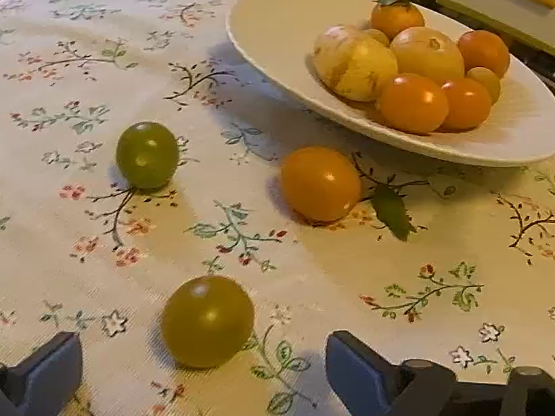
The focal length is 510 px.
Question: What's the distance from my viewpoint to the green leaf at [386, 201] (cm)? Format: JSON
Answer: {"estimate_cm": 22.6}

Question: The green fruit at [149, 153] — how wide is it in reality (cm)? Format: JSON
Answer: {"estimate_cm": 2.7}

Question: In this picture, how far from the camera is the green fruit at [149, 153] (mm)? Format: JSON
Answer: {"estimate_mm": 208}

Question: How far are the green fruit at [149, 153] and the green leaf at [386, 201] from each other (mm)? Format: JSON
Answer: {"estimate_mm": 111}

